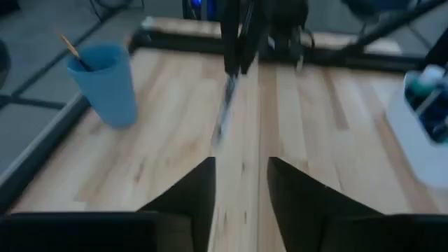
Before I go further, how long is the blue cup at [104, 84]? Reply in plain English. 5.0 inches.
